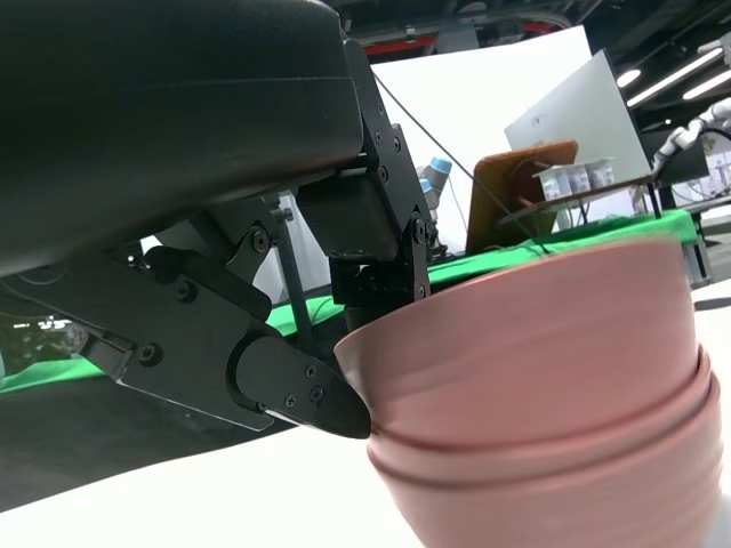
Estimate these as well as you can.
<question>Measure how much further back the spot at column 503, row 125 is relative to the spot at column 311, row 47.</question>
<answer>Approximately 2.19 m.</answer>
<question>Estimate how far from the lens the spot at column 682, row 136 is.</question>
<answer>Maybe 2.21 m.</answer>
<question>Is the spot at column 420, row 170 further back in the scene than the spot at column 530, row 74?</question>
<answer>no</answer>
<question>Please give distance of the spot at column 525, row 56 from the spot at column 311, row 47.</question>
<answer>Somewhere around 2.62 m.</answer>
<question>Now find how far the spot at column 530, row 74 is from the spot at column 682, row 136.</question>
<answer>0.80 m</answer>
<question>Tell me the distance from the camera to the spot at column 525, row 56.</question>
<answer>Approximately 2.32 m.</answer>
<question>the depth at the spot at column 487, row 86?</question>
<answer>That's 2.29 m.</answer>
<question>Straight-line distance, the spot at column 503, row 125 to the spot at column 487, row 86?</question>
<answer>That's roughly 0.22 m.</answer>
